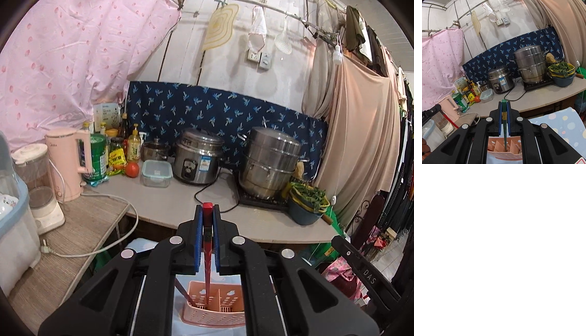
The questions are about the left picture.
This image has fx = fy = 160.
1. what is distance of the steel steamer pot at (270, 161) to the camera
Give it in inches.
26.6
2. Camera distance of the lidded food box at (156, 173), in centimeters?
71.0
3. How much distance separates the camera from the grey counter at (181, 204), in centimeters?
65.0
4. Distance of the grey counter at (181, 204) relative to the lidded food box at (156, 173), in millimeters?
188
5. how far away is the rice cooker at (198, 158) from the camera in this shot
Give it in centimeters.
75.5
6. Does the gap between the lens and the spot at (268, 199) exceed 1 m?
No
